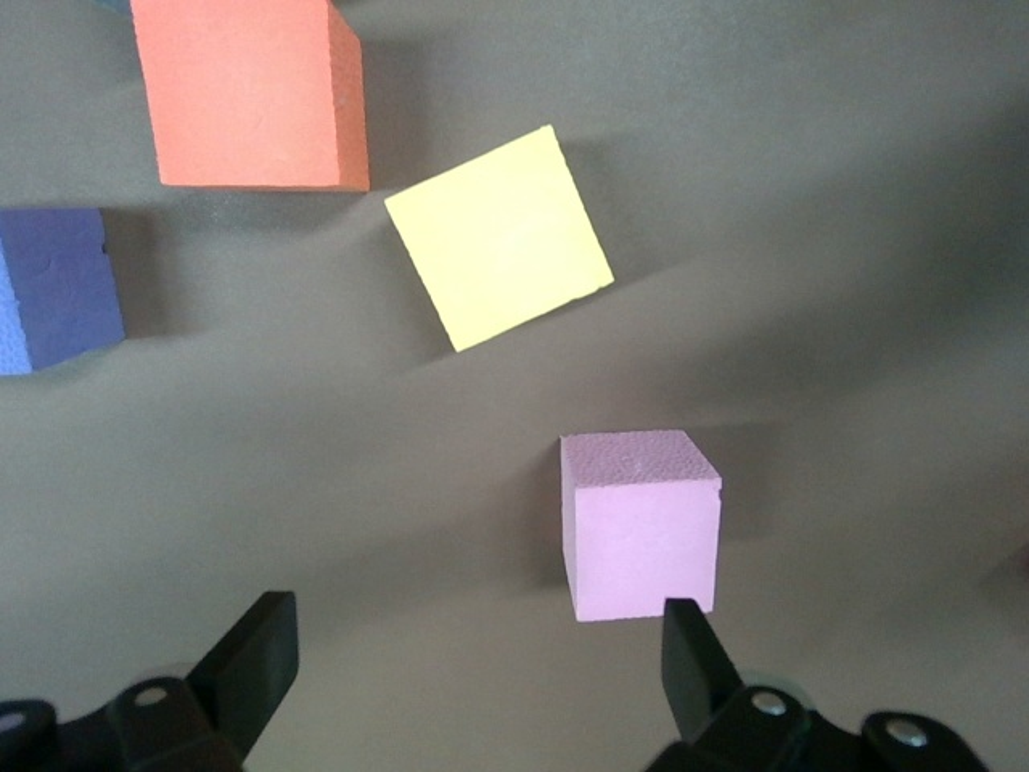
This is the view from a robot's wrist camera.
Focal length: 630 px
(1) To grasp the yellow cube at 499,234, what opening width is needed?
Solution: approx. 0.062 metres
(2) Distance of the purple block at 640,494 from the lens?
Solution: approx. 0.252 metres
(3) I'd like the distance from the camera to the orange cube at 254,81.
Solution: approx. 0.204 metres
